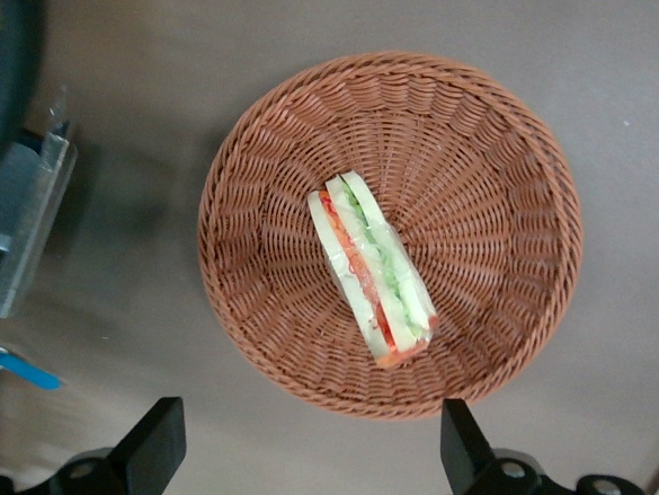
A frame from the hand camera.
Would the sandwich have a smaller row number than the basket weave in an image array where row 0 is the top?

no

After a horizontal flip (left swapped with right), which half of the image would the basket weave be in, right or left?

left

When packing items in order from the camera's right side to its left side, would the gripper be packed after the basket weave?

yes

